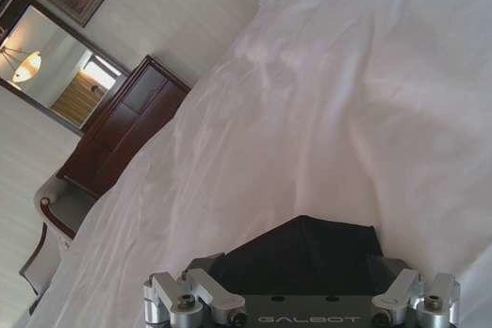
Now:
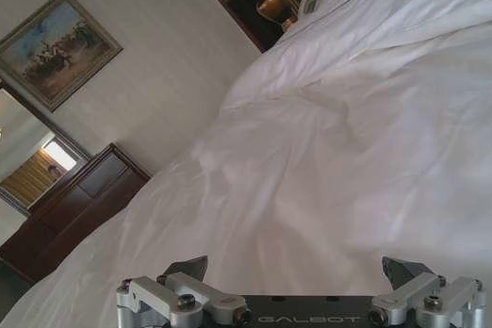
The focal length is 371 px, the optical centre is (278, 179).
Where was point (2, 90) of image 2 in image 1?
[30, 7]
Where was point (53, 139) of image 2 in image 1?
[91, 58]
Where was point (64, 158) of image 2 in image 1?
[104, 77]
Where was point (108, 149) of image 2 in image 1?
[145, 62]
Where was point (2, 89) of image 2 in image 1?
[30, 5]
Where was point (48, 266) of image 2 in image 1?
[108, 181]
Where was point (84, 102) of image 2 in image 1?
[113, 13]
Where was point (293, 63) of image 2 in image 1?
out of view
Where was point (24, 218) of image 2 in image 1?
[79, 138]
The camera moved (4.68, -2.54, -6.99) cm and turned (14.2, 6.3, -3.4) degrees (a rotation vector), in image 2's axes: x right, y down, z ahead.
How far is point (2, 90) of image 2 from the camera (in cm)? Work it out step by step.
Match in image 1: (30, 7)
Lens distortion: small
Corrected for the turn = (30, 7) rotated by (-14.2, -6.3, 3.4) degrees = (0, 85)
Parallax in y = 85 - 90 = -5 px, too small to triangulate
Depth by eye ~ 286.8 cm
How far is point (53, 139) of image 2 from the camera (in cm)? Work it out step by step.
Match in image 1: (91, 58)
Lens distortion: small
Corrected for the turn = (91, 58) rotated by (-14.2, -6.3, 3.4) degrees = (53, 138)
Parallax in y = 138 - 139 = -1 px, too small to triangulate
Depth by eye ~ 302.5 cm
